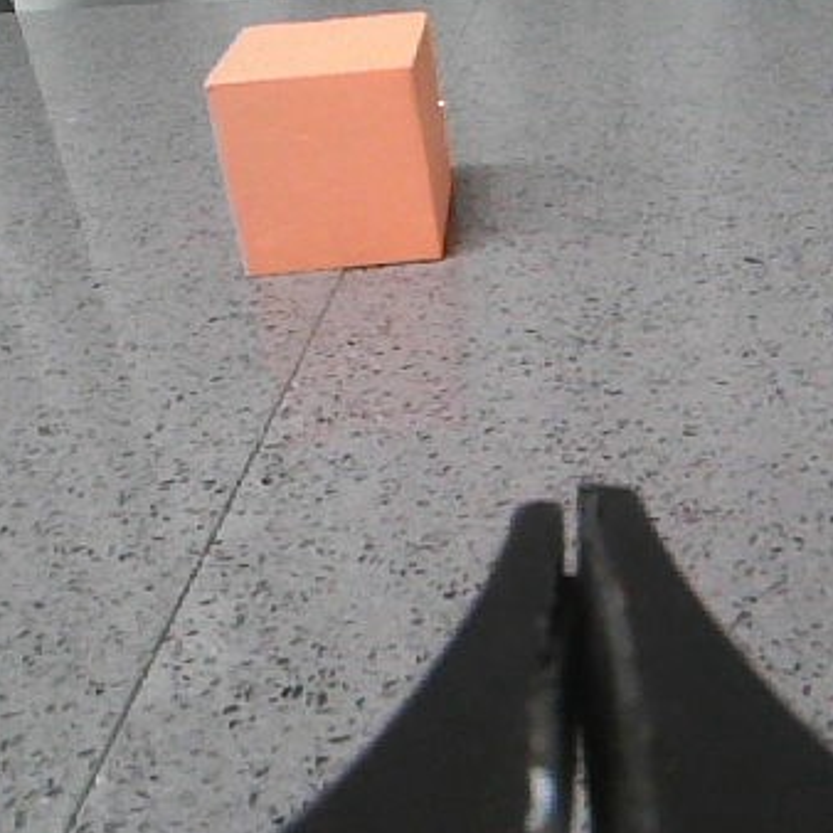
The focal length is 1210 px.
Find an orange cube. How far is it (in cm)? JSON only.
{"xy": [331, 139], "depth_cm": 35.7}
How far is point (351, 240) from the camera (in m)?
0.371
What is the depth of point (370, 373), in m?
0.317
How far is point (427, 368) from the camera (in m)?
0.315
